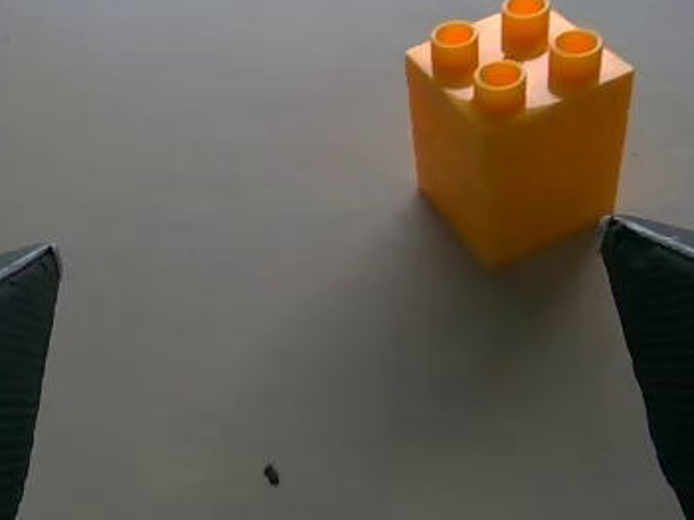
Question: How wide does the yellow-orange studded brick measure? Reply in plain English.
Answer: roughly 5cm

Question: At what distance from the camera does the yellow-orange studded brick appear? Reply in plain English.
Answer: Looks like 16cm.

